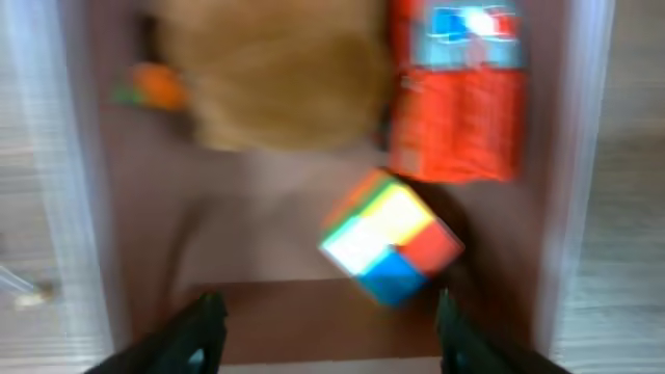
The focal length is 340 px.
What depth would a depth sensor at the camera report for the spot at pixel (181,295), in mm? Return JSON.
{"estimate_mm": 209}
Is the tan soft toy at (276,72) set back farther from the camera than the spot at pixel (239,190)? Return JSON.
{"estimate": false}
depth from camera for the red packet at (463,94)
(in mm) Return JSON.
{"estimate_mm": 137}
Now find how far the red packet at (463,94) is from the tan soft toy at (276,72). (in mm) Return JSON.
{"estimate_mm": 76}
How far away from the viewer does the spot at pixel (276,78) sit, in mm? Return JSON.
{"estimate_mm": 131}
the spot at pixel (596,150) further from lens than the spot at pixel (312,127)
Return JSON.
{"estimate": true}
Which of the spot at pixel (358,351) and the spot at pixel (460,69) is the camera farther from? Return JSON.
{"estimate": "spot at pixel (358,351)"}
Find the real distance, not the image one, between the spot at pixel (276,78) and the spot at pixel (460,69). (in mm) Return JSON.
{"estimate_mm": 73}
